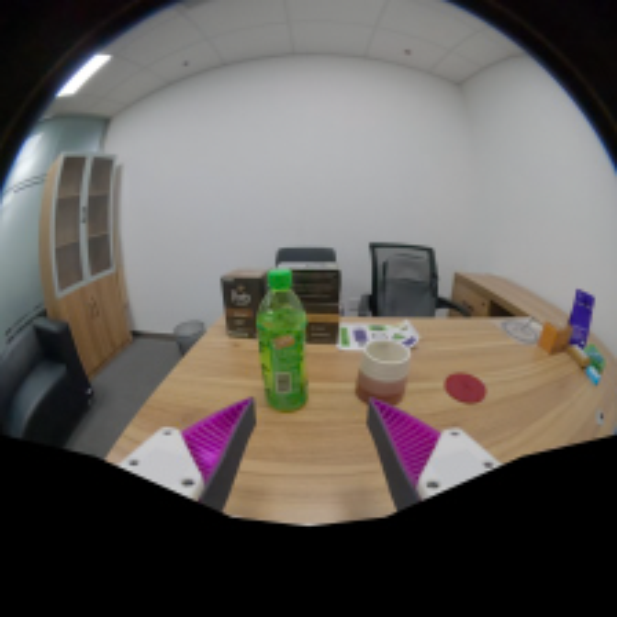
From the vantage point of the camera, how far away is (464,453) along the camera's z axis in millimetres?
67

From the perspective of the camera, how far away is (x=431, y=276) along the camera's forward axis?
4.118 feet

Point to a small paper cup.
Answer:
[387,362]

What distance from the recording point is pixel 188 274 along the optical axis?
6.044 feet

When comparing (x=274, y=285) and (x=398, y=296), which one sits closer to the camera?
(x=274, y=285)

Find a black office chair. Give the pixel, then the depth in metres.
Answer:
[403, 276], 1.242 metres

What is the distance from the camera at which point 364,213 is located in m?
1.590

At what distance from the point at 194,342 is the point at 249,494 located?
1726mm

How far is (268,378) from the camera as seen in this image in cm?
33.6

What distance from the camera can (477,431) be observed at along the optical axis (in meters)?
0.268

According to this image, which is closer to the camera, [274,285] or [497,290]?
[274,285]

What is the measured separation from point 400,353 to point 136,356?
7.820 ft

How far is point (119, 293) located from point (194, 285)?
0.986 metres

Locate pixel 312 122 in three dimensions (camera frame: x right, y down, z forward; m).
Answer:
(0.018, -1.350, 1.371)

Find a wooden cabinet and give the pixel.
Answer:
(86, 249)

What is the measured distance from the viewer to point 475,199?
1.441 m

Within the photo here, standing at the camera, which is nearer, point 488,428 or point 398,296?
point 488,428

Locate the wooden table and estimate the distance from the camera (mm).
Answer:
[304,455], 273 mm

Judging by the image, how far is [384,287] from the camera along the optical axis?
1.245 m

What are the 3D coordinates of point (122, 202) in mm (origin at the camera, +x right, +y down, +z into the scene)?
(-1858, -1037, 1634)

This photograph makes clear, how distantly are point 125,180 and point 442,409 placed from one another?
9.115 ft
